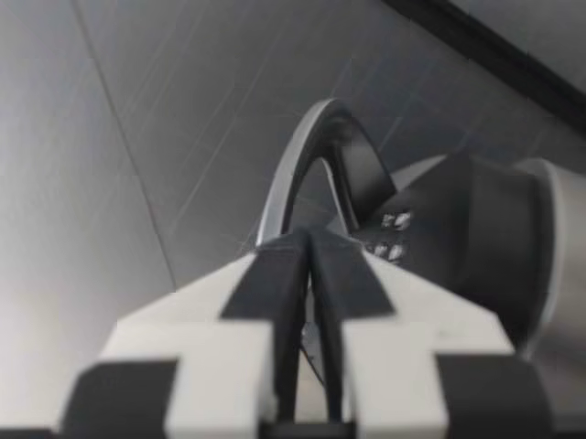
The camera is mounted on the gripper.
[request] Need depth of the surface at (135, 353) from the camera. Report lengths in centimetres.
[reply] Approximately 6.2 centimetres.
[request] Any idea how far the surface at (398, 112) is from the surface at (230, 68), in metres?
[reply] Approximately 0.113 metres.
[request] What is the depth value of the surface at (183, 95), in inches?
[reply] Approximately 15.1 inches.
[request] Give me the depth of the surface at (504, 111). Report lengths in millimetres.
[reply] Approximately 380 millimetres.
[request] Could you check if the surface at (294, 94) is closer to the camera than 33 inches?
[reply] Yes.
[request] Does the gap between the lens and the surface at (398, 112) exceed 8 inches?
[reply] Yes.
